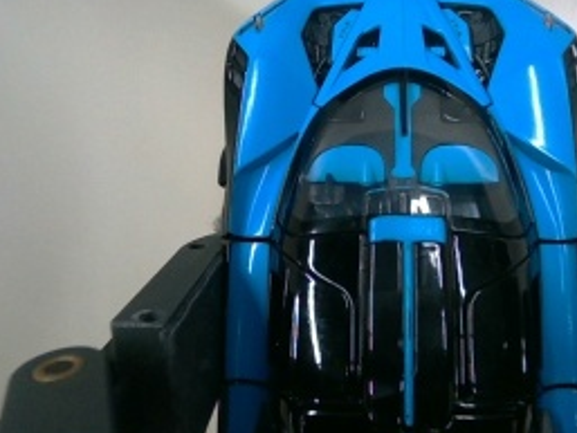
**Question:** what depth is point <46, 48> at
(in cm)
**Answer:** 24.5 cm.

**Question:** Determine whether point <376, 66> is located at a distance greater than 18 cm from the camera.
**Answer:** No.

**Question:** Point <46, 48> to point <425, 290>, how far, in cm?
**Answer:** 24.1 cm.

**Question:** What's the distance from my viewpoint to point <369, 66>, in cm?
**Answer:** 7.9 cm.

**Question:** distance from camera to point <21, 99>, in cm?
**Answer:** 24.7 cm.

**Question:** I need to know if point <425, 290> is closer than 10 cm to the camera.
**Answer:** Yes.

